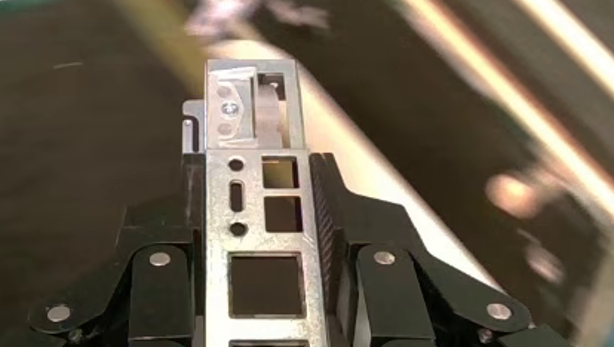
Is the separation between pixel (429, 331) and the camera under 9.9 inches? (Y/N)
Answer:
Y
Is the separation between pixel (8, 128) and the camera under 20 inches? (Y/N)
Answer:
Y
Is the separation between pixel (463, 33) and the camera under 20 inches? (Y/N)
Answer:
N
